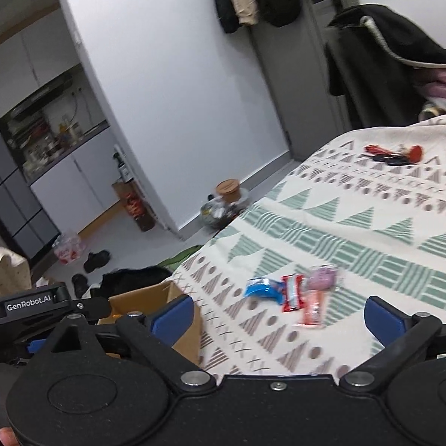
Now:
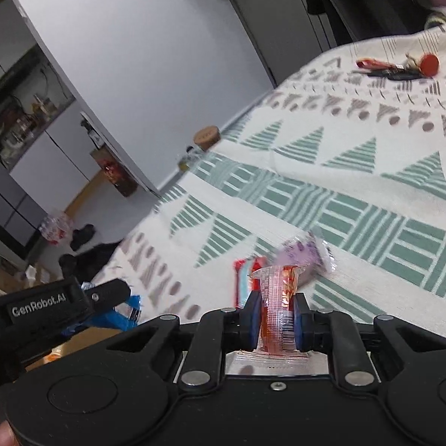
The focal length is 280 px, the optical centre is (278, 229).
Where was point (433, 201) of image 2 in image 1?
[403, 245]
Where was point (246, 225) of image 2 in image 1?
[288, 256]
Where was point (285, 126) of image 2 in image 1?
[313, 193]
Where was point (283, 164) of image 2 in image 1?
[312, 220]
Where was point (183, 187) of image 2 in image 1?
[237, 229]
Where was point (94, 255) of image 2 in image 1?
[120, 276]
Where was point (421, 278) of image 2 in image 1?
[392, 285]
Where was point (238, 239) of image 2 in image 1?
[282, 264]
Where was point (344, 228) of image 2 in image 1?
[350, 259]
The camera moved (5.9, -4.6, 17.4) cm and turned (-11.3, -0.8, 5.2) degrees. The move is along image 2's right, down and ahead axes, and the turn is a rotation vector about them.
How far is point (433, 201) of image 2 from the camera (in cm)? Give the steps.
Same point in image 1: (403, 245)
Lens distortion: too large to triangulate
Depth ~ 21.6 cm
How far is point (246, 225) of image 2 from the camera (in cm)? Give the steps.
Same point in image 1: (288, 256)
Lens distortion: small
Corrected for the turn = (288, 256) rotated by (11.3, 0.8, -5.2) degrees = (292, 199)
Parallax in x = 292 - 246 = 46 px
Pixels from centre = 292 - 278 = 14 px
Depth = (focal length * move right - pixels from centre * move ahead) / parallax = (280 * 5.9 - 14 * 17.4) / 46 = (1652 - 243.6) / 46 = 1408.4 / 46 = 30.6 cm
